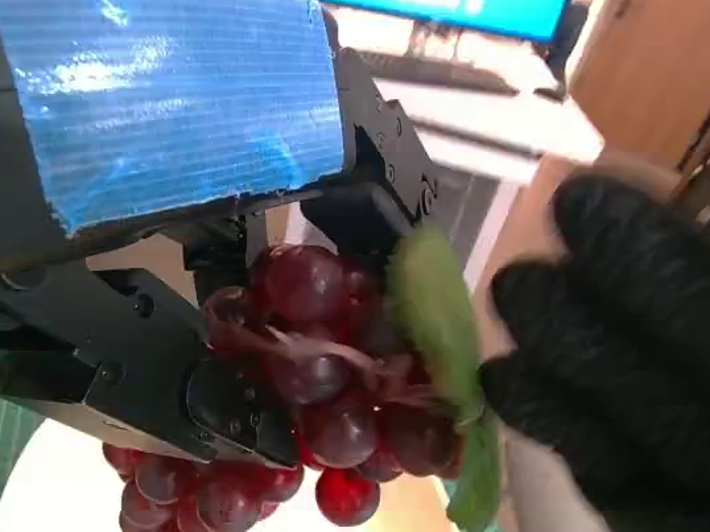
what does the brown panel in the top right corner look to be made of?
It looks like wood.
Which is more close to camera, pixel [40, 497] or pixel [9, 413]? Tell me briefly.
Pixel [40, 497] is nearer the lens.
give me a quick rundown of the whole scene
A black gripper with blue tape on it is up close to a bunch of dark red grapes, with more grapes below over a white surface. A blurry black-gloved hand is on the right beside something green and leaf-like. A bright blue screen is partly visible in the background at the top.
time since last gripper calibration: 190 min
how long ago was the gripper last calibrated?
190 min ago
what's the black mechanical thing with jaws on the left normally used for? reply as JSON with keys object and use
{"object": "gripper", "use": "grasping and holding things"}
